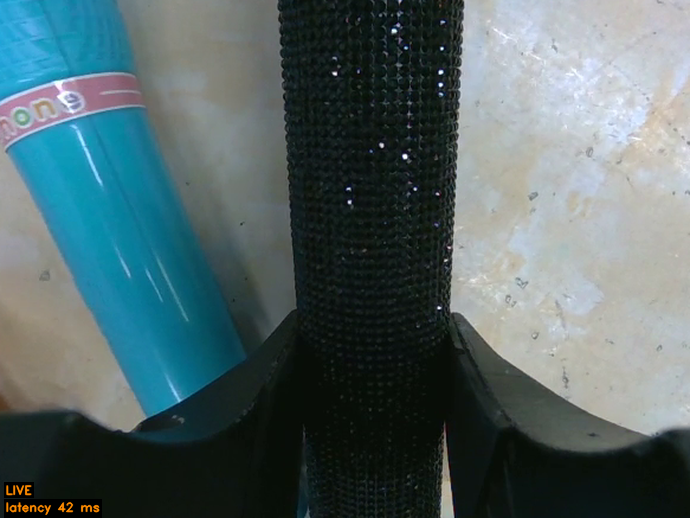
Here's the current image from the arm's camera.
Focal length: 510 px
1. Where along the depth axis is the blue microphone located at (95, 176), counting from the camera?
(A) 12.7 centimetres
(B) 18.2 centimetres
(A)
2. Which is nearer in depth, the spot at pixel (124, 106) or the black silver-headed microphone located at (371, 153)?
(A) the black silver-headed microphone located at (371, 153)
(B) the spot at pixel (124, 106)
(A)
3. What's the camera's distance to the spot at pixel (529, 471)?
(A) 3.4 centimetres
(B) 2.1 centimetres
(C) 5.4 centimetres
(C)
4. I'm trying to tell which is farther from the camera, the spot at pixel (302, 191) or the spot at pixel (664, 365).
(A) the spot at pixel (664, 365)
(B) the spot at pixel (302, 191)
(A)
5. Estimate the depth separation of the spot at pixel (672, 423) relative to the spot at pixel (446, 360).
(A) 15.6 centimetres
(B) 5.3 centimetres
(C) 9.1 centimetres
(B)
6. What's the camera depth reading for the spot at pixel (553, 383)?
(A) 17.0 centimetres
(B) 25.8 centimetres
(A)
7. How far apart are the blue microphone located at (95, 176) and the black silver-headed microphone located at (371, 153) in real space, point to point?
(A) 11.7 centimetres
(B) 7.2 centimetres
(B)
